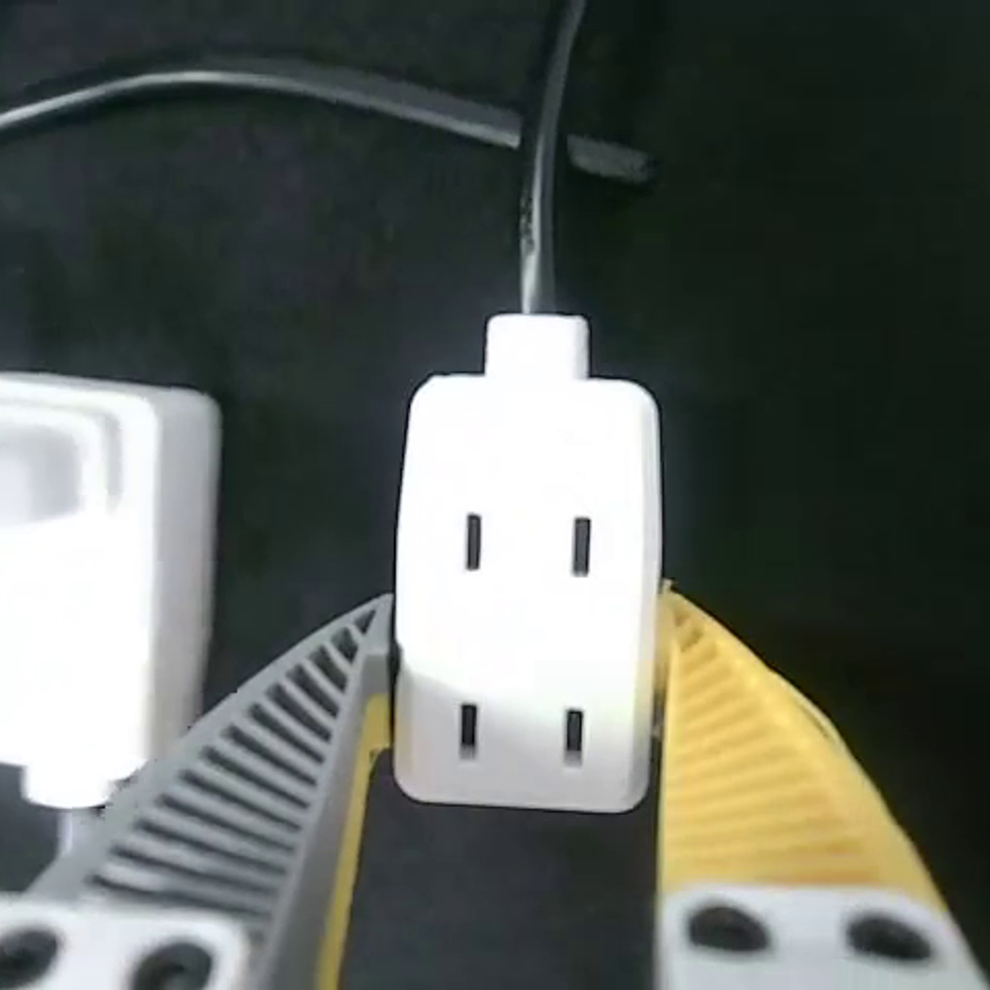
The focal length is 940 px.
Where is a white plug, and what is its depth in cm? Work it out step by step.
Location: (531, 489)
Edge pixels: (525, 804), (530, 316)
Apparent size = sqrt((530 - 525)^2 + (804 - 316)^2) = 488 px
Real size ≈ 5.4 cm
Distance from the camera = focal length * real size / apparent size = 940 * 5.4 / 488 = 10.4 cm
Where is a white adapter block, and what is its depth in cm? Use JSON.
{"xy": [69, 619], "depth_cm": 11.2}
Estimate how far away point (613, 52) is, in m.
0.118
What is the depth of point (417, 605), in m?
0.103
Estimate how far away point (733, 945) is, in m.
0.067
